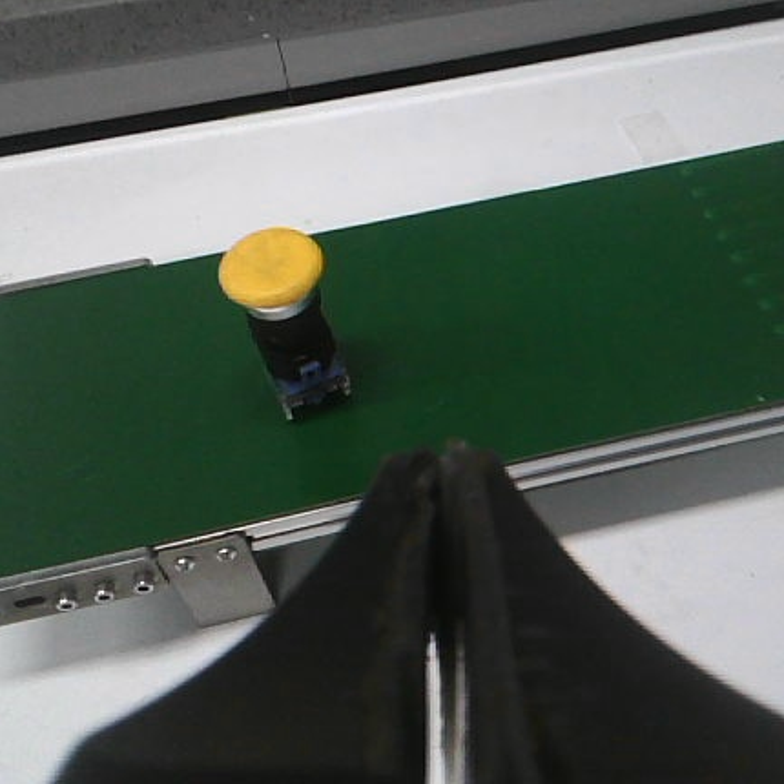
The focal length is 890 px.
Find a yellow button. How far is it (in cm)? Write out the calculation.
Location: (272, 268)
Edge pixels: (219, 268), (323, 268)
Span in pixels = 323 - 219 = 104 px
Real span ~ 3.6 cm
Distance from the camera = focal length * real span / span in pixels = 890 * 3.6 / 104 = 30.8 cm
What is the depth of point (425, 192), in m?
0.557
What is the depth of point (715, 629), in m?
0.371
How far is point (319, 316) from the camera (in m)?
0.330
